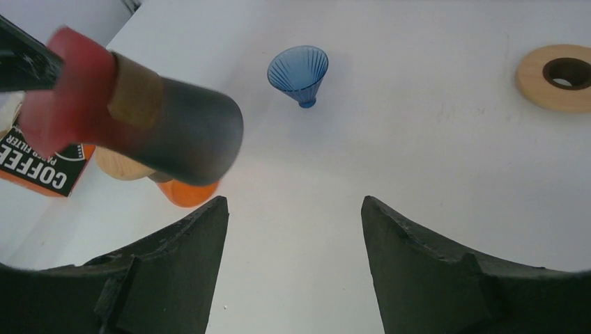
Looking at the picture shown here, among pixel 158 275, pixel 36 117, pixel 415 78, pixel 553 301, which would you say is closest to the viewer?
pixel 553 301

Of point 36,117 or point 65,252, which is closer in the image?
point 36,117

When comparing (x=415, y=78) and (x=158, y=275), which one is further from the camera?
(x=415, y=78)

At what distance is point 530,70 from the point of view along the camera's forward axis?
42.7 centimetres

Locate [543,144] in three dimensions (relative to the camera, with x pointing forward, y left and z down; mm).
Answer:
(396, -327, -30)

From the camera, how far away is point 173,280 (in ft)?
0.27

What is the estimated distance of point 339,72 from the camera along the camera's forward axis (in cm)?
53.9

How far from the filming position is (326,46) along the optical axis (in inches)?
22.78

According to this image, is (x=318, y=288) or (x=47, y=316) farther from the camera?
(x=318, y=288)

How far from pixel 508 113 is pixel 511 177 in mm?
104

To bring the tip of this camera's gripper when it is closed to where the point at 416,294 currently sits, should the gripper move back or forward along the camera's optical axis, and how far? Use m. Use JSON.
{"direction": "back", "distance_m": 0.067}

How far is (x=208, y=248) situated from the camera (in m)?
0.12

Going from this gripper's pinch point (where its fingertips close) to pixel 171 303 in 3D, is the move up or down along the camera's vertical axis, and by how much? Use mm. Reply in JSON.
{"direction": "down", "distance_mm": 21}

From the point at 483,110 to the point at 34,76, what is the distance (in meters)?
0.51

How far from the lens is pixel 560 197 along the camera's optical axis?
36.0cm

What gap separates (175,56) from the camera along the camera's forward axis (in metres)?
0.67

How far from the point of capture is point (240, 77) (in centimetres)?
58.9

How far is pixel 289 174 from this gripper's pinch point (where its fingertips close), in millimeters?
311

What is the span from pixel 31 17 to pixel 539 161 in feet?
3.32

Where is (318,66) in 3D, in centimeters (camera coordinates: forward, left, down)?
(47.2, -3.1, -15.8)

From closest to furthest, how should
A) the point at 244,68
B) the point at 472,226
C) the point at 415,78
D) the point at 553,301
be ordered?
the point at 553,301 → the point at 472,226 → the point at 415,78 → the point at 244,68

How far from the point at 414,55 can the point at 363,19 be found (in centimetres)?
14.4

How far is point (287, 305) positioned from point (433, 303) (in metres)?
0.33

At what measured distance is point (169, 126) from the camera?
217 millimetres

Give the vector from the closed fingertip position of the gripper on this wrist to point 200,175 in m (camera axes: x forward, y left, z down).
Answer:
(0.099, 0.079, -0.010)

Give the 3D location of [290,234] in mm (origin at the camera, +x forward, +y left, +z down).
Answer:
(412, 10, 93)

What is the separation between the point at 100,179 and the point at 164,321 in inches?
22.25
